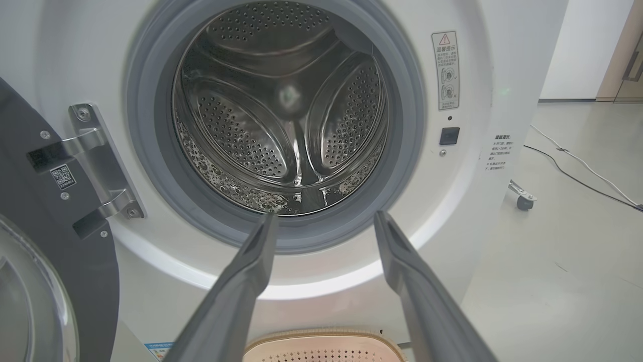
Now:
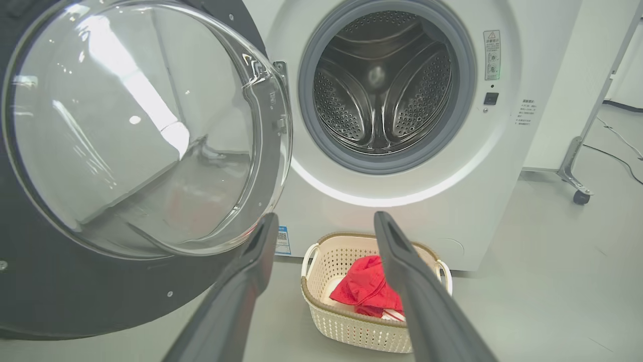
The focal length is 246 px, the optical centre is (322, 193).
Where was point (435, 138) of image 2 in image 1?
[376, 197]
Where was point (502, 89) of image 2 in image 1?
[464, 122]
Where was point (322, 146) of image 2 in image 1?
[205, 228]
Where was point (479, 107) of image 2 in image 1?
[434, 150]
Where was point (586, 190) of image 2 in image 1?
[529, 196]
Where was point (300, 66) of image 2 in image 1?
[125, 108]
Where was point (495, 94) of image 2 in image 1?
[455, 130]
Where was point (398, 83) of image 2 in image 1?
[319, 103]
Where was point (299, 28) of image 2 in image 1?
[102, 40]
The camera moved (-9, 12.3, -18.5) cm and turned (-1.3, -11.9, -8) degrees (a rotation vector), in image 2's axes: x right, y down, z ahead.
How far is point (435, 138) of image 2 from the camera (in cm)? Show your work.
Match in image 1: (376, 197)
Lens distortion: small
Without the rotation = (376, 197) rotated by (1.3, 11.9, 8) degrees = (432, 203)
Shift in y = 203 − 138 = 65 px
Pixels from centre = 203 − 193 = 10 px
Depth = (focal length × move down − pixels from centre × move ahead) / shift = (246 × 12.3 − 10 × (-18.5)) / 65 = (3025.8 − (-185)) / 65 = 3210.8 / 65 = 49.4 cm
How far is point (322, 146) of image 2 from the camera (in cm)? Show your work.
Match in image 1: (205, 228)
Lens distortion: small
Without the rotation = (205, 228) rotated by (1.3, 11.9, 8) degrees = (260, 208)
Shift in x = 260 − 322 = -62 px
Pixels from centre = 260 − 322 = -62 px
Depth = (focal length × move right − pixels from centre × move ahead) / shift = (246 × (-9) − (-62) × (-18.5)) / (-62) = (-2214 − 1147) / (-62) = -3361 / (-62) = 54.2 cm
